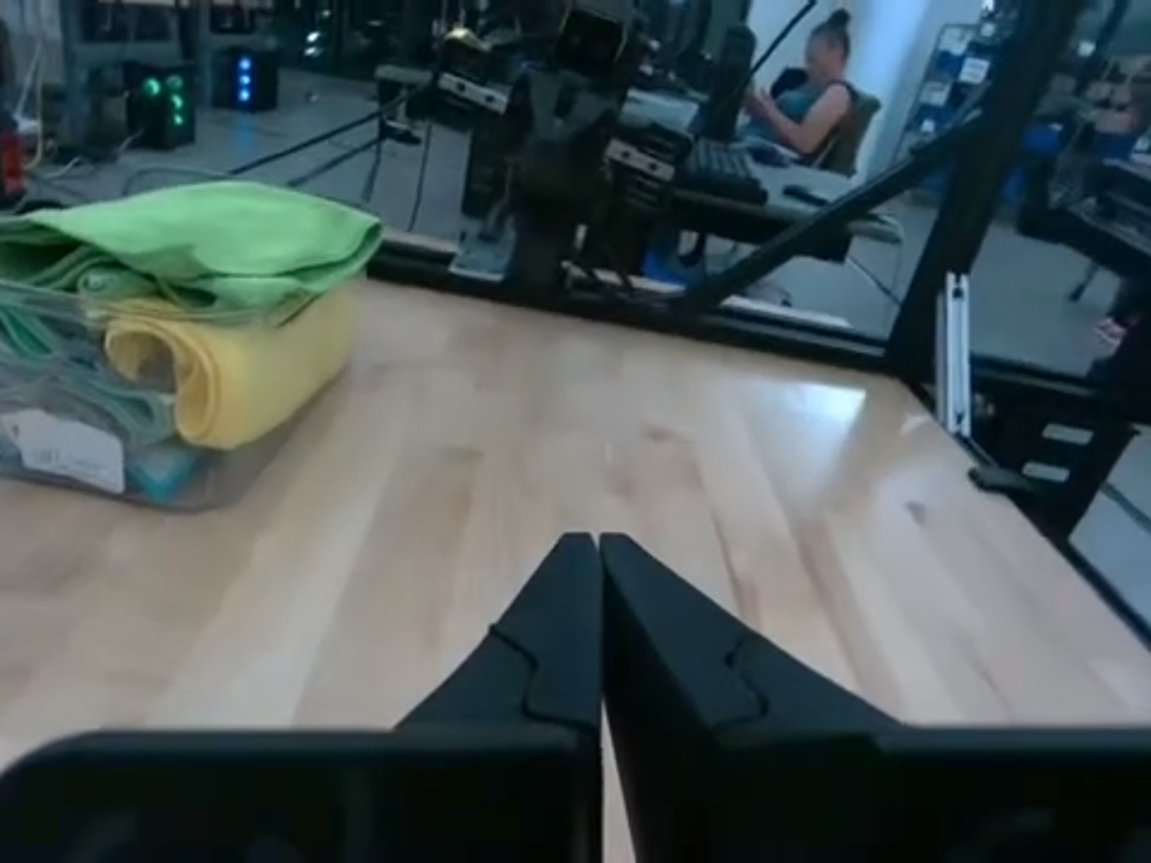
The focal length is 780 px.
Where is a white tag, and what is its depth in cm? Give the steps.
Position in the image: (70, 451)
Edges: (11, 433), (124, 466)
Size in the image = sqrt((124 - 11)**2 + (466 - 433)**2) = 118 px
Real size ~ 5.5 cm
Distance = focal length * real size / size in the image = 780 * 5.5 / 118 = 36.4 cm
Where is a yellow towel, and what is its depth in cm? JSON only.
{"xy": [257, 367], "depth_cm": 37.3}
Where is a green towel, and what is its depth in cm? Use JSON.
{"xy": [267, 264], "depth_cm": 39.4}
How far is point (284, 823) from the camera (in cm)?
3.6
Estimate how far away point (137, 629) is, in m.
0.310
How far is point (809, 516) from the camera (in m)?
0.483
